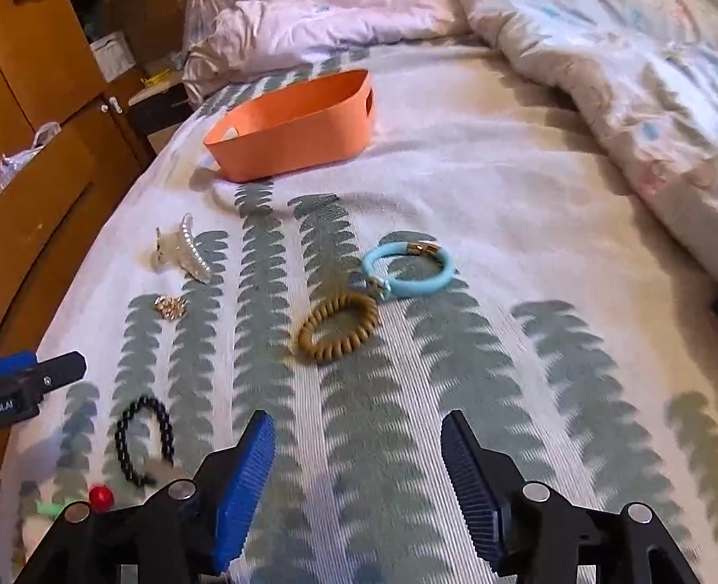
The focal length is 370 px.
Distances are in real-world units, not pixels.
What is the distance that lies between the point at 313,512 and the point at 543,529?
14.5cm

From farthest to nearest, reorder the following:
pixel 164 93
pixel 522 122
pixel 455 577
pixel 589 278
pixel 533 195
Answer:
pixel 164 93 → pixel 522 122 → pixel 533 195 → pixel 589 278 → pixel 455 577

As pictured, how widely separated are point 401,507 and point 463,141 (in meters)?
0.36

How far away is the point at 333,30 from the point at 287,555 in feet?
2.90

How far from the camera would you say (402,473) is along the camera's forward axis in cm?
17.0

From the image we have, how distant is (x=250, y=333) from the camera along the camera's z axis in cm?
27.3

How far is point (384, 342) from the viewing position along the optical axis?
0.22 meters

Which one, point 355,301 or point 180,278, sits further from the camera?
point 180,278

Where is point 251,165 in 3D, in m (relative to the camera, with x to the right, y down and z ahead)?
(-0.123, -0.148, 0.407)

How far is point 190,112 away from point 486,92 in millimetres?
1264

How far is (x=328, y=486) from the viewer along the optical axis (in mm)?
178

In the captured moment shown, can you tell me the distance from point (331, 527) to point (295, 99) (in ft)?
1.61

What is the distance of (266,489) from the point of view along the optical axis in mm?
190

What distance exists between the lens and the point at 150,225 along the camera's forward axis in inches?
16.15

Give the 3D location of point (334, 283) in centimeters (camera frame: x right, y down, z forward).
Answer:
(-1.8, -0.6, 28.2)

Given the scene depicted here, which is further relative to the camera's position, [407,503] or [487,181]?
[487,181]

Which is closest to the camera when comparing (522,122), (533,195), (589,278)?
(589,278)

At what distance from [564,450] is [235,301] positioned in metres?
0.26

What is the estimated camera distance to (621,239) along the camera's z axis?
250 millimetres

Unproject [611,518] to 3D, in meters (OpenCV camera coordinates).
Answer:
(0.059, 0.051, 0.060)

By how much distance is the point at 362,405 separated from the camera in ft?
0.66

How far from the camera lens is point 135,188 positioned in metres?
0.54

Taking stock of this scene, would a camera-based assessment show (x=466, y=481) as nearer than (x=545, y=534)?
No
